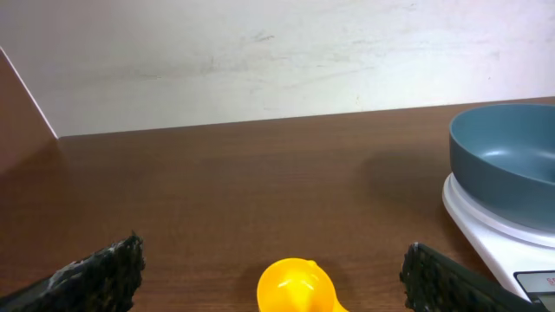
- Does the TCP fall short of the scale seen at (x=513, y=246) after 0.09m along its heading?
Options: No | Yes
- Yes
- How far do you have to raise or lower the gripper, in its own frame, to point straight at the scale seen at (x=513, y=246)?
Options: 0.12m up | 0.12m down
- 0.12m down
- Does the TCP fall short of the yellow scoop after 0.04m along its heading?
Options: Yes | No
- Yes
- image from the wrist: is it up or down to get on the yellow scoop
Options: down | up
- down
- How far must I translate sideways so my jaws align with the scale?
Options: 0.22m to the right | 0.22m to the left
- 0.22m to the right
